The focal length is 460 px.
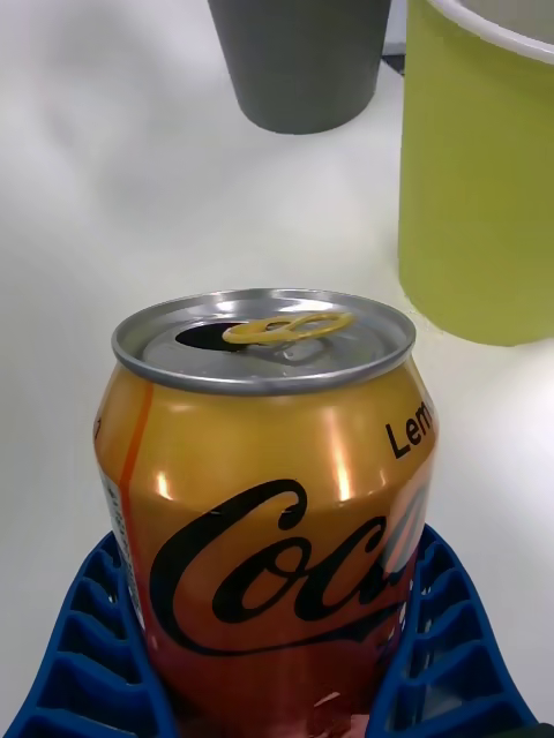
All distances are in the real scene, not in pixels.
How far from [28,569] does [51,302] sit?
24.2 cm

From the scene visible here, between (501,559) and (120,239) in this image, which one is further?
(120,239)

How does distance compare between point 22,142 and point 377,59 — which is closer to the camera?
point 377,59

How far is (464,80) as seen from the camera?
194 mm

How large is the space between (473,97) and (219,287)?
27.5 centimetres

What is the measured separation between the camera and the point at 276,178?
48.7cm

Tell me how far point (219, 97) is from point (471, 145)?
1.461ft

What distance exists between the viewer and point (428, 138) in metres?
0.240

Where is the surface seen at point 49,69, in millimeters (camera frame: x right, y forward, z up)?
(-308, 620, 420)

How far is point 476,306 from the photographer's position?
0.331 metres

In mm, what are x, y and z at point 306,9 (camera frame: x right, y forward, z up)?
(29, 373, 303)

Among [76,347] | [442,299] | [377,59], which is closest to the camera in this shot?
[442,299]

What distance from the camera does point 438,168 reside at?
0.251m

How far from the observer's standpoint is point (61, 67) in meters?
0.619

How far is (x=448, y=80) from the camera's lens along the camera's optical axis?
0.201 meters

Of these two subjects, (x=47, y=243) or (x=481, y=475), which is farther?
(x=47, y=243)

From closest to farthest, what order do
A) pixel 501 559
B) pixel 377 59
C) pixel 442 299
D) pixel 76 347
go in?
pixel 501 559, pixel 442 299, pixel 76 347, pixel 377 59

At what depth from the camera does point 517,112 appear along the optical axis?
7.43 inches

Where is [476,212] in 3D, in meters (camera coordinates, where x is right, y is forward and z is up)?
(0.114, 0.252, 0.090)

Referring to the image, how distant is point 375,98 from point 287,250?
23.2 cm

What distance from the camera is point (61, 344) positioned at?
0.417 meters

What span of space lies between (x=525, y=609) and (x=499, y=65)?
31.2cm

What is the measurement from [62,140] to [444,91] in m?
0.503
